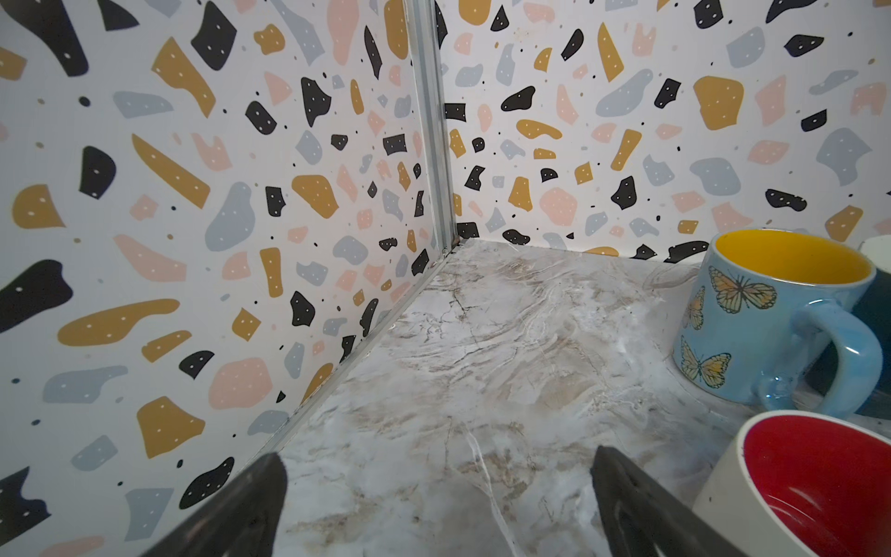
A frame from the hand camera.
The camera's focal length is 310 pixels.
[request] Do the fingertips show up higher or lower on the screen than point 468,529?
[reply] higher
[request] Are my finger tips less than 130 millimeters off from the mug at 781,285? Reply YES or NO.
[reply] NO
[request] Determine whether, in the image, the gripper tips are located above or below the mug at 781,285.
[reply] below
